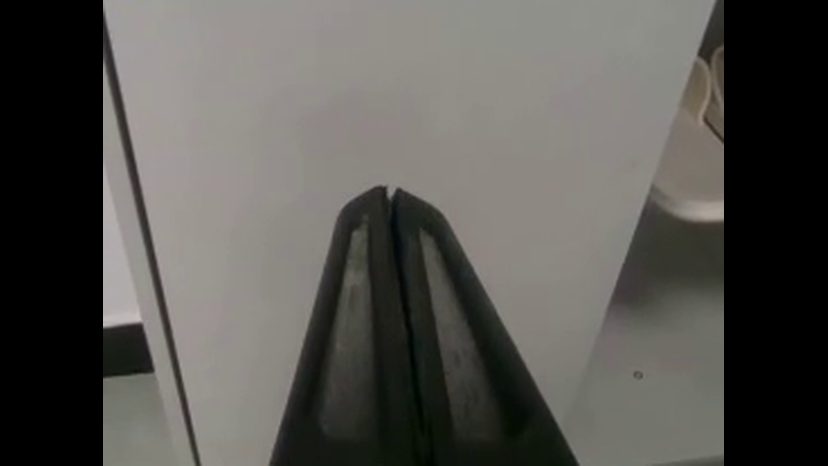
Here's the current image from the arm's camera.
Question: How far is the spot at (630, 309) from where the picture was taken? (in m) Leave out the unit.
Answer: 0.622

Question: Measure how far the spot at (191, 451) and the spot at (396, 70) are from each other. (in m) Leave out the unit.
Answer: 0.229

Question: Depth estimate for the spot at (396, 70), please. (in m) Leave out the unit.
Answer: 0.259

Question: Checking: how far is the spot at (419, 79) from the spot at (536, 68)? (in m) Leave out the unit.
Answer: 0.044

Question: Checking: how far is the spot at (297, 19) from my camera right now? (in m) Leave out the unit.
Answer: 0.235

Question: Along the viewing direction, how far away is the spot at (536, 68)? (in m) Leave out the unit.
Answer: 0.275

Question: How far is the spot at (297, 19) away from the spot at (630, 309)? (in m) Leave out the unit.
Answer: 0.460

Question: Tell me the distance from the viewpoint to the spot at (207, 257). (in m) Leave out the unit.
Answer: 0.288

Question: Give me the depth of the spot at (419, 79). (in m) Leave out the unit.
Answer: 0.263

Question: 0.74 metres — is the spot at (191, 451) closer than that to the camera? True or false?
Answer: true

